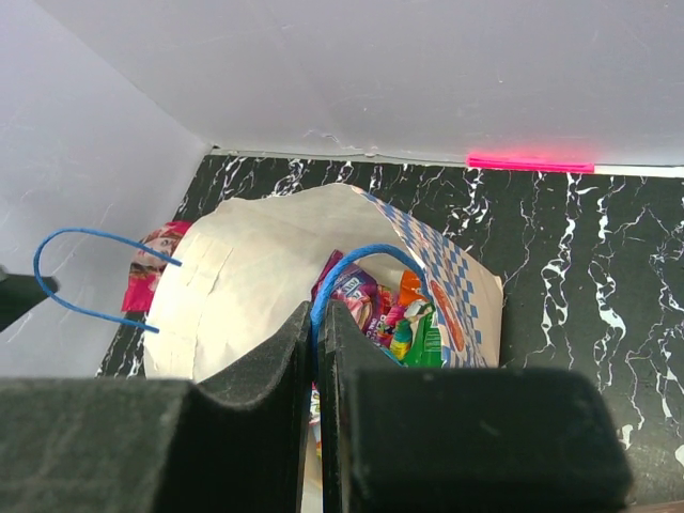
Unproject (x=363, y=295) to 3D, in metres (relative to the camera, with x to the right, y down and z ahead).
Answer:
(0.025, 0.041, 0.498)

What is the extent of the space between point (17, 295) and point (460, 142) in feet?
1.766

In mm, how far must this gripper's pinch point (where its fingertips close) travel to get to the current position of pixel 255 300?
232

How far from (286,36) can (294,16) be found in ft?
0.121

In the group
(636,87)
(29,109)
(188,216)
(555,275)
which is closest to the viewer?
(636,87)

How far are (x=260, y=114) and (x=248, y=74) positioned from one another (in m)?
0.095

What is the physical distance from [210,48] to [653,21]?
53.7 cm

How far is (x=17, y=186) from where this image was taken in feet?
2.171

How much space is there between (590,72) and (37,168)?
792 mm

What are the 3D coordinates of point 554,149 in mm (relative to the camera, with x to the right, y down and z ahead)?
(264, -139, 521)

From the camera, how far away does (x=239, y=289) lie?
37.5 centimetres

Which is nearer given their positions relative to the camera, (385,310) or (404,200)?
(385,310)

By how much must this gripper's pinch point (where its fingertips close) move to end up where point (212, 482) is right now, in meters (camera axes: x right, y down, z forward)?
(-0.005, 0.006, -0.106)

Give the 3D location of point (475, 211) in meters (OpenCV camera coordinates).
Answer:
(0.175, -0.065, 0.556)

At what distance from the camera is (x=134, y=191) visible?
817 mm

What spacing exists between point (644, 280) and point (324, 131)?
1.616 ft

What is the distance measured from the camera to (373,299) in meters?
0.501

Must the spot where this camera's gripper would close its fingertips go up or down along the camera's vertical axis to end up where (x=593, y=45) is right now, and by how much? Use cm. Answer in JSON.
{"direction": "up", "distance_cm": 21.8}

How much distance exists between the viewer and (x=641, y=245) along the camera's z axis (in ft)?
1.471

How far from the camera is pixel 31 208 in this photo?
68.3 cm

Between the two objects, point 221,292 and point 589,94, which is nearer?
point 221,292

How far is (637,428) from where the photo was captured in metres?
0.032

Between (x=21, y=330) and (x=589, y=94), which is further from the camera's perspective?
(x=21, y=330)

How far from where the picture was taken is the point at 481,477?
29 mm

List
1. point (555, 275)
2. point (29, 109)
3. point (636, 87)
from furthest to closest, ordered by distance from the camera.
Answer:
point (29, 109) → point (555, 275) → point (636, 87)

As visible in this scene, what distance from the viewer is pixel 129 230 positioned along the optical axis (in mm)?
824

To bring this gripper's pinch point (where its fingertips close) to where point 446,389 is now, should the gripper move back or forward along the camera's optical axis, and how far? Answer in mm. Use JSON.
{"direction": "back", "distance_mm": 116}
